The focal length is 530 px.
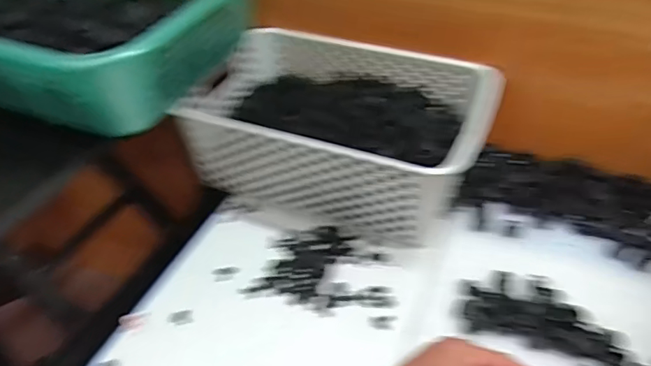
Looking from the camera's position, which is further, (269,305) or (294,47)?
(294,47)

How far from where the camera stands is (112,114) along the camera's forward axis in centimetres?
47.8

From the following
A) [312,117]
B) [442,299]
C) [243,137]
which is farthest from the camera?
[312,117]

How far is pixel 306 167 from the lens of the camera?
1.703ft

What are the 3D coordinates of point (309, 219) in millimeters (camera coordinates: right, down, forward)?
(-17, 39, 564)

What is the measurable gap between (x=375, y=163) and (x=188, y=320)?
0.221m

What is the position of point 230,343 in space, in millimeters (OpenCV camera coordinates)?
(-84, 142, 466)

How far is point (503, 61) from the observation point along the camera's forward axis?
2.205 feet

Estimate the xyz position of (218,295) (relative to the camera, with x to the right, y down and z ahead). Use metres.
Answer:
(-0.100, 0.106, 0.497)

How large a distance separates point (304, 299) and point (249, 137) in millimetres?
167

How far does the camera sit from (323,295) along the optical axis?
0.496m

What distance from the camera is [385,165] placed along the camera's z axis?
47.5 cm

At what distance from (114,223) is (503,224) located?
0.465 m

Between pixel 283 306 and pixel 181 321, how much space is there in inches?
3.67

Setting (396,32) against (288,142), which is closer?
(288,142)

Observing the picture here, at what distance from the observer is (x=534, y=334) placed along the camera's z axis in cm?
44.1

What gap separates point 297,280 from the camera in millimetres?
509

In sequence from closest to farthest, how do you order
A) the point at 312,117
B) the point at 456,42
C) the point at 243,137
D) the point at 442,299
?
1. the point at 442,299
2. the point at 243,137
3. the point at 312,117
4. the point at 456,42

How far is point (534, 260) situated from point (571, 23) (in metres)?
0.299

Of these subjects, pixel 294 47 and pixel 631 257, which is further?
pixel 294 47

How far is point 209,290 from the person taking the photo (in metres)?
0.500

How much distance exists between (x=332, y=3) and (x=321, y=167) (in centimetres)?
28.8

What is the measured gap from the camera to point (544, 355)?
0.434m
